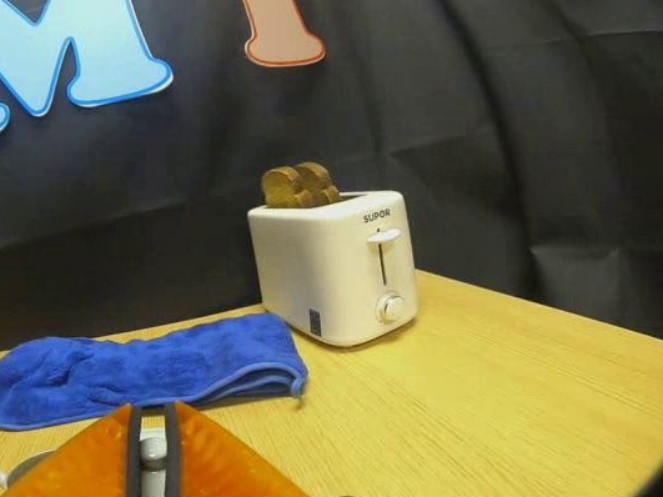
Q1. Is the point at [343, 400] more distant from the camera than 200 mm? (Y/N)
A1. Y.

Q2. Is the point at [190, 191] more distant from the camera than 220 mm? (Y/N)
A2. Y.

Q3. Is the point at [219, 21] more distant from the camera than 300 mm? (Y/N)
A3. Y.

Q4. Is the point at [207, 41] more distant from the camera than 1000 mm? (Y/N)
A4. N.

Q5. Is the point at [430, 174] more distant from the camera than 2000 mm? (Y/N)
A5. N.

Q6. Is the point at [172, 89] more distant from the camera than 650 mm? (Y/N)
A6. N.

